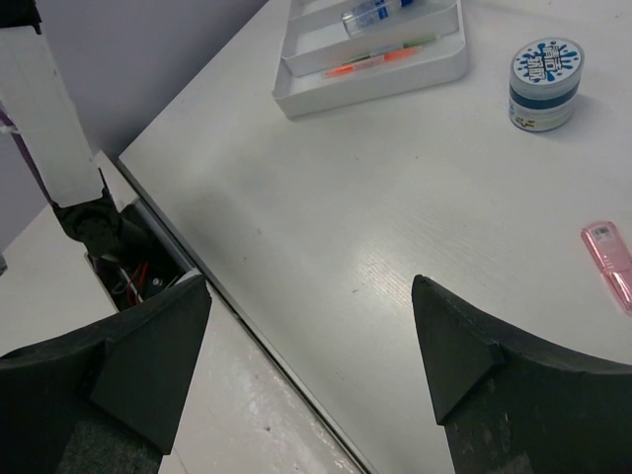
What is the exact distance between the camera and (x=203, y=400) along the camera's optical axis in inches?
17.10

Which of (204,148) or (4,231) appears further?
(4,231)

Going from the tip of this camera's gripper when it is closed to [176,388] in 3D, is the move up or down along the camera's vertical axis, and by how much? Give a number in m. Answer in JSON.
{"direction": "down", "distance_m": 0.028}

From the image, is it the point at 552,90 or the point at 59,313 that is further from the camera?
the point at 59,313

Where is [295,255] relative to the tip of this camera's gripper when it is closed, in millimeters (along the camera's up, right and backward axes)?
(-7, -30, -327)

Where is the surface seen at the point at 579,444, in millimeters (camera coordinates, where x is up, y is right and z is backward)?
(-31, 37, -56)

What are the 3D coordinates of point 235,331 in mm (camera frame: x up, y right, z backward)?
(-115, -105, -458)

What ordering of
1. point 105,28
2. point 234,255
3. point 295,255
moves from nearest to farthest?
point 295,255, point 234,255, point 105,28

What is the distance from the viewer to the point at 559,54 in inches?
14.65

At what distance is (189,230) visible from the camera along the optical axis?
56.8 centimetres

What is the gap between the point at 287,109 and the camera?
56.7 centimetres

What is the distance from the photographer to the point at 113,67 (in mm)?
680

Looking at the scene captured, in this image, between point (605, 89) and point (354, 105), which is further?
point (354, 105)

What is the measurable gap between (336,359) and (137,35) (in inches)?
25.69

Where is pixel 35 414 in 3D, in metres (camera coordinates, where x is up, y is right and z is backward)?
(-0.029, -0.046, -0.061)

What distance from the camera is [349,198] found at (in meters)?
0.481

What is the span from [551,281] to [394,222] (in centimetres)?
16.7

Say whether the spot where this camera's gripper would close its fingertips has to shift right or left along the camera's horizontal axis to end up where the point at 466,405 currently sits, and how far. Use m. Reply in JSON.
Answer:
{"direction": "right", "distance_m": 0.040}

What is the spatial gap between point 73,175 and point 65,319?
11.15 inches

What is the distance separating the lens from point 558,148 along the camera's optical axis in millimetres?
403

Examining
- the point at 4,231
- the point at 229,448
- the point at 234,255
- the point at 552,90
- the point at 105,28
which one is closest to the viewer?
the point at 552,90

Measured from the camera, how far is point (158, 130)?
71.2 centimetres

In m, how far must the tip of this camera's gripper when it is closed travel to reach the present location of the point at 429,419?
0.265

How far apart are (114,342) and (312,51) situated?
57.1cm

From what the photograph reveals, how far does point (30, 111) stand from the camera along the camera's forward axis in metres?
0.363

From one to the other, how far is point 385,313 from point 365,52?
383 millimetres

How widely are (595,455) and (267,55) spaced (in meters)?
0.727
